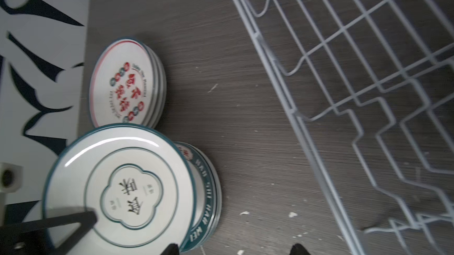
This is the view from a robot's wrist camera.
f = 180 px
Operator: Quick one: in the image, is the white plate at pixel 122,172 right of the rack at pixel 442,60 or left of it?
Robot: left
Operator: To place the white plate at pixel 122,172 at the rack at pixel 442,60, would a person move it down or up in the picture?
Robot: up
